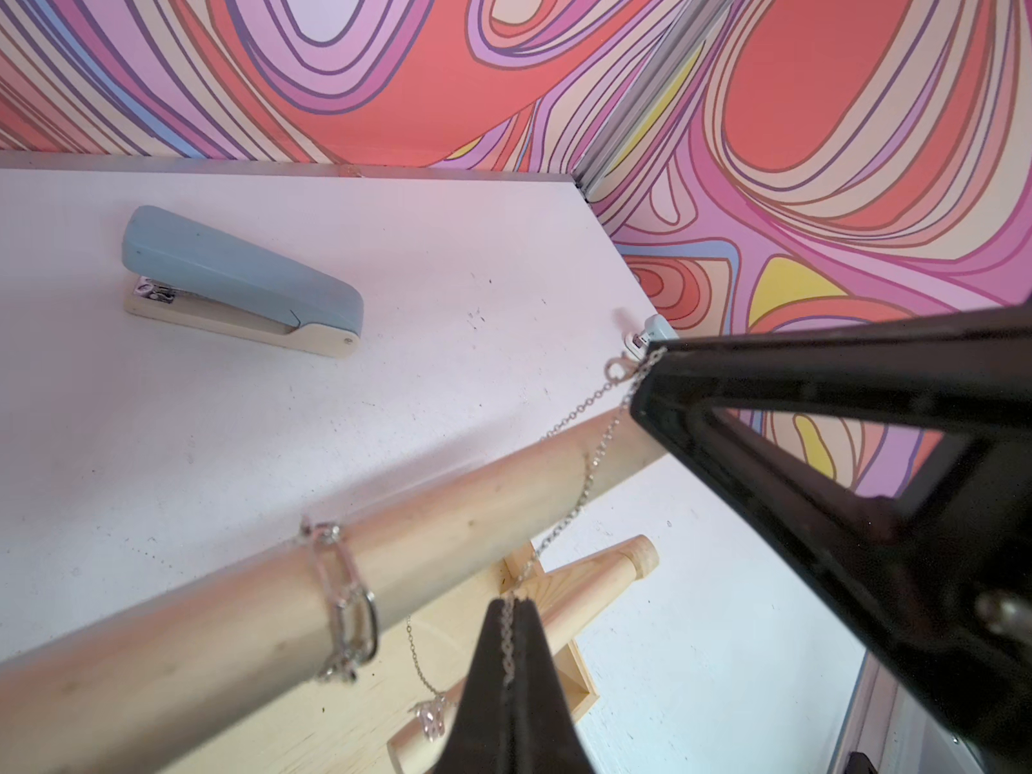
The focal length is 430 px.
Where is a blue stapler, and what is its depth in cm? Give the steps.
Location: (241, 281)
Endpoints: (228, 335), (254, 244)
Span in pixels = sqrt((254 - 228)**2 + (335 - 244)**2) = 95 px
Real span ~ 6.8 cm
Distance from the camera = focal length * real span / span in pixels = 430 * 6.8 / 95 = 30.8 cm
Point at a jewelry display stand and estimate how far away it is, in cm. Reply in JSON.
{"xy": [207, 629], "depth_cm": 5.7}
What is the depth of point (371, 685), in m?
0.27
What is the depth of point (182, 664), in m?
0.05
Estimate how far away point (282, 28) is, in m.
0.36
